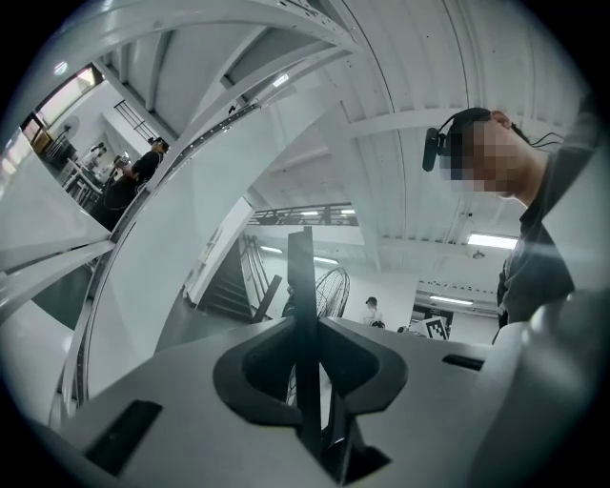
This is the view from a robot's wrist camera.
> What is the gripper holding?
The gripper doesn't appear to be holding anything.
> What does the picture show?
A fisheye view from a gripper shows a large white indoor space with a person wearing a head-mounted device on the right and other people in the background.
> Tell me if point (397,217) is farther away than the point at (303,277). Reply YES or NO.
YES
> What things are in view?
People, a fan, stairs, ceiling lights, railings, black gripper jaws
